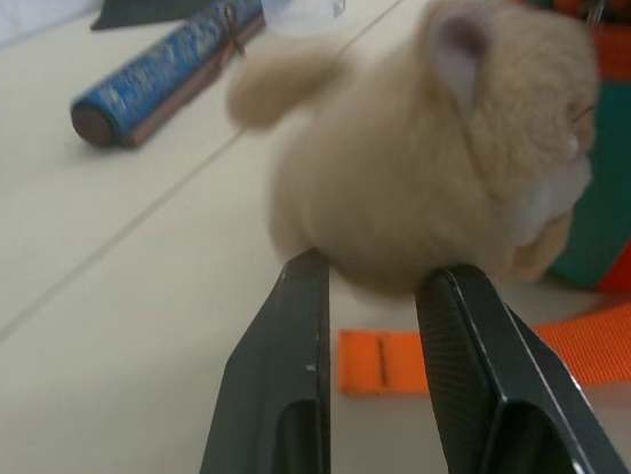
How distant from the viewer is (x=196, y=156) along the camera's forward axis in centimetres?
28.9

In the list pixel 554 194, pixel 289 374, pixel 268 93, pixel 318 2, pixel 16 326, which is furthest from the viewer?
pixel 318 2

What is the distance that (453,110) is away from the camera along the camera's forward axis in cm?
7.9

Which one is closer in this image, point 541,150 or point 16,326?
point 541,150

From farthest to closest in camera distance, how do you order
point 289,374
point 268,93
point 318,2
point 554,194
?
point 318,2 > point 268,93 > point 554,194 > point 289,374

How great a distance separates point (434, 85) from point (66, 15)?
63.3cm

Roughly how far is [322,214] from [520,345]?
0.141ft

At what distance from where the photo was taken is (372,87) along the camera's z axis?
89 millimetres

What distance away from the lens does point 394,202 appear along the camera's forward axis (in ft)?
0.271

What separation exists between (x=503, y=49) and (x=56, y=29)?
1.944 ft

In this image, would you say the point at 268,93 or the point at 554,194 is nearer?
the point at 554,194

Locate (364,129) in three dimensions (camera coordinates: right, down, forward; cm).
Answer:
(0.9, -2.0, 8.5)

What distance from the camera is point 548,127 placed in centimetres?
7.9

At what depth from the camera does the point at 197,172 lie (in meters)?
0.275

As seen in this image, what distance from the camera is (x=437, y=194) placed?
0.264 ft

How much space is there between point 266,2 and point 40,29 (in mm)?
298

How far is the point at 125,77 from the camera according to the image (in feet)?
1.002

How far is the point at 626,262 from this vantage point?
14.8 cm

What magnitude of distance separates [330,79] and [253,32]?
33.3 cm

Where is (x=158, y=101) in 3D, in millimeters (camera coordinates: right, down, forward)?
(-107, -93, 306)

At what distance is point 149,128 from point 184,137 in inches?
0.96

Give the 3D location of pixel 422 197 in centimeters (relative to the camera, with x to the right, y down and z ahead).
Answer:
(1.9, -0.7, 8.1)
